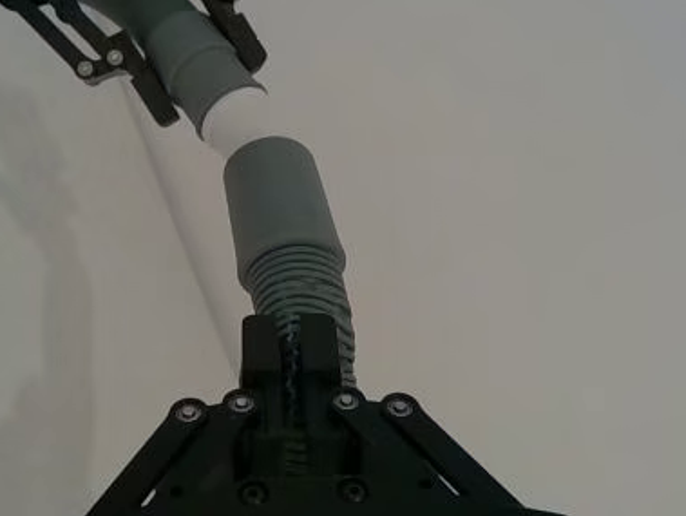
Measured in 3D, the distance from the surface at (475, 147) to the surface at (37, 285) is 30.1 centimetres.
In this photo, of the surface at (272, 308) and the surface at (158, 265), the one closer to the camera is the surface at (272, 308).
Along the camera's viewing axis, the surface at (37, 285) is 37.0 centimetres out.
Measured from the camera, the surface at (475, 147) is 50.2 centimetres away.
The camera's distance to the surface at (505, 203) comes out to 48.6 centimetres.
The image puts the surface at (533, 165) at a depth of 48.8 centimetres.
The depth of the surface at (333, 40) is 55.3 centimetres.
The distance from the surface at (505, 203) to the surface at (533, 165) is 3.1 centimetres.
